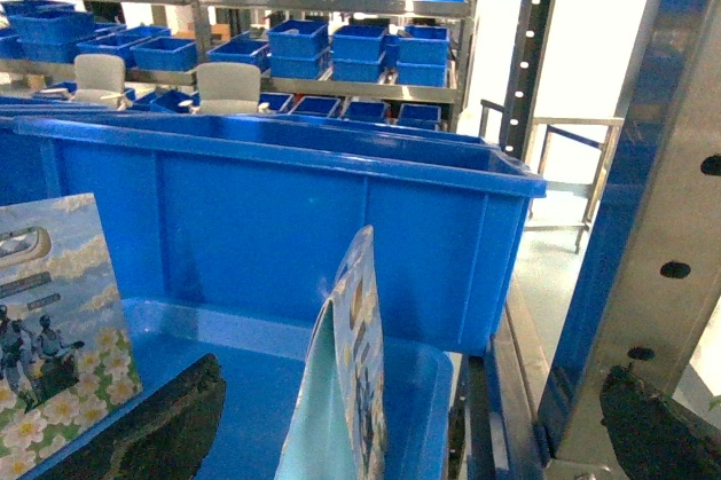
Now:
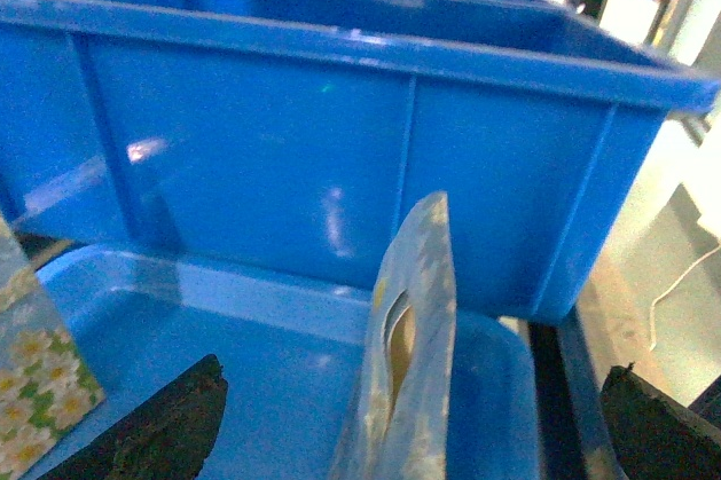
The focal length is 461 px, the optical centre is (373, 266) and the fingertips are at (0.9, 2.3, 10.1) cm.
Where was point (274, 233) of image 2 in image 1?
[272, 286]
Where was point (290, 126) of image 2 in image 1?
[287, 211]
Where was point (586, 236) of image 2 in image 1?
[486, 284]
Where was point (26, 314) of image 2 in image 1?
[108, 315]
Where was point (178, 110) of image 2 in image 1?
[213, 201]
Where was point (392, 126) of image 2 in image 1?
[354, 210]
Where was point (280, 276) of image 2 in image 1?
[273, 317]
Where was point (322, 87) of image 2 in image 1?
[309, 185]
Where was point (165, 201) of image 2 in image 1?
[195, 265]
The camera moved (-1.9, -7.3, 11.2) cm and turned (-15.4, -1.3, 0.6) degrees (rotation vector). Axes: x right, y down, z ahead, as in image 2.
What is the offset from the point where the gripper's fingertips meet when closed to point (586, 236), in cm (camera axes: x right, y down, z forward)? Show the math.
Same point in image 1: (486, 284)
Lens distortion: small
With the camera's turn undone = (486, 284) rotated by (15.4, 1.3, -0.6) degrees = (500, 157)
Shift in x = 500 - 586 = -86 px
Pixels from centre = 500 - 373 = 127 px
Depth = (focal length × move right - pixels from centre × move ahead) / shift = (461 × (-1.9) - 127 × 11.2) / (-86) = (-875.9 - 1422.4) / (-86) = -2298.3 / (-86) = 26.7 cm
Right of the camera = (x - centre x) × depth / focal length = (586 - 373) × 26.7 / 461 = 12.3 cm
Down from the camera = (y - centre y) × depth / focal length = (236 - 266) × 26.7 / 461 = -1.7 cm
Offset = (right, down, depth) - fingertips = (12.3, -1.7, 26.7) - (0.9, 2.3, 10.1) = (11.4, -4.0, 16.6) cm
Between the fingers? no
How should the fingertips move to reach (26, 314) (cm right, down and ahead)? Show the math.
Same point in image 1: (108, 315)
Lens distortion: small
With the camera's turn undone = (108, 315) rotated by (15.4, 1.3, -0.6) degrees = (120, 193)
Shift in y = 193 - 314 = -121 px
Pixels from centre = 193 - 266 = -73 px
Depth = (focal length × move down - pixels from centre × move ahead) / shift = (461 × (-7.3) - (-73) × 11.2) / (-121) = (-3365.3 - (-817.6)) / (-121) = -2547.7 / (-121) = 21.1 cm
Right of the camera ≈ -16.1 cm
Down from the camera ≈ 2.2 cm
Offset = (right, down, depth) - fingertips = (-16.1, 2.2, 21.1) - (0.9, 2.3, 10.1) = (-17.0, -0.1, 11.0) cm
Between the fingers? no
